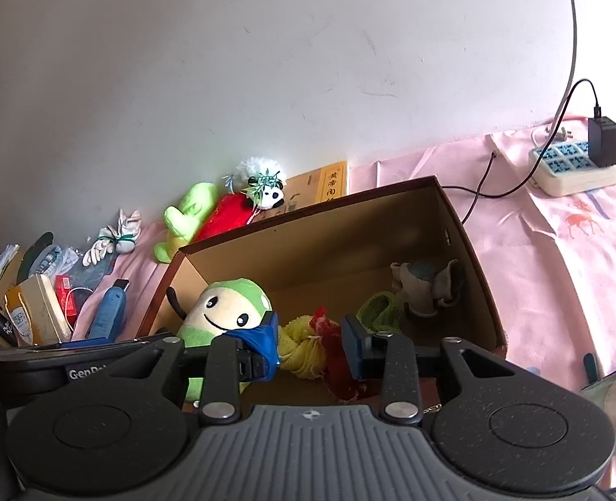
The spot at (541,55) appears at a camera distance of 37.1 cm.
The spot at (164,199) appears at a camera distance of 71.5 cm.
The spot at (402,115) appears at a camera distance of 51.6 cm.
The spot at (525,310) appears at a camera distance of 25.5 cm.
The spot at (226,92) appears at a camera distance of 52.5 cm.
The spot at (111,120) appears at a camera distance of 57.6 cm.
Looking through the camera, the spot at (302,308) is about 37.7 cm away.
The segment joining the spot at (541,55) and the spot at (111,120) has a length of 92.1 cm.
